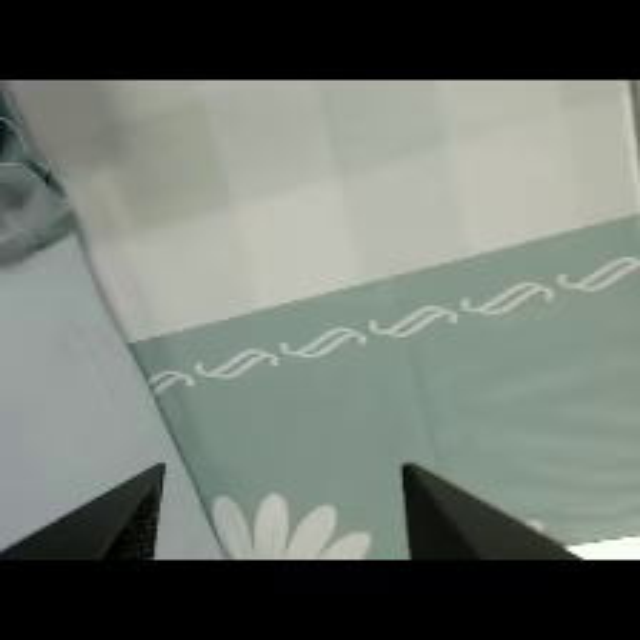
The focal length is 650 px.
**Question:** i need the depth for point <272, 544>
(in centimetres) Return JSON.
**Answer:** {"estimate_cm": 28.2}

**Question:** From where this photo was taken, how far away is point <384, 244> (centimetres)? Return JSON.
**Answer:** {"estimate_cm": 25.6}

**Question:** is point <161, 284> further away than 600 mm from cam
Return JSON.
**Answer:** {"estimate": false}

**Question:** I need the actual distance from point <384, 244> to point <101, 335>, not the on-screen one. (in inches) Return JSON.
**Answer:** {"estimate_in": 4.7}

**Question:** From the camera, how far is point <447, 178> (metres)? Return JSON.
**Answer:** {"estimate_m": 0.254}

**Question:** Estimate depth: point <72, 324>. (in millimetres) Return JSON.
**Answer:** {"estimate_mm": 269}

